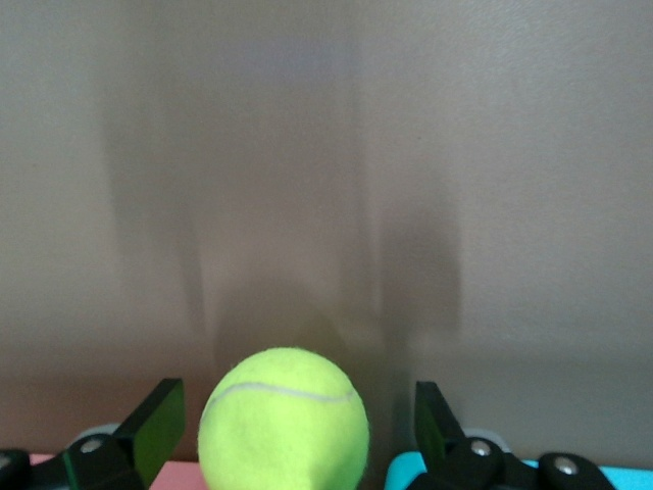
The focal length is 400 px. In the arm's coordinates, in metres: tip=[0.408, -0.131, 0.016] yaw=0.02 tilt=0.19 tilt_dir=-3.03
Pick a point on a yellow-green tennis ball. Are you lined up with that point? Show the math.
Yellow-green tennis ball: pixel (284, 426)
Spot straight below the gripper: (303, 390)
Gap right in the picture ~ 0.002 m
Gap up in the picture ~ 0.006 m, ignoring height (the point only appears below the landing spot because of the viewpoint)
Picture right, in the arm's axes = (cos(yaw), sin(yaw)) = (cos(0.02), sin(0.02)) = (1.000, 0.020)
Picture up, in the arm's axes = (-sin(yaw), cos(yaw)) = (-0.020, 1.000)
Move = gap right * picture right + gap up * picture up = 0.002 * (1.000, 0.020) + 0.006 * (-0.020, 1.000) = (0.002, 0.006) m
New position = tip + move = (0.408, -0.131) + (0.002, 0.006) = (0.410, -0.125) m
Length of the move = sqrt(0.002**2 + 0.006**2) = 0.006 m
Lined up (within 0.02 m)? 0.006 < 0.02, so yes
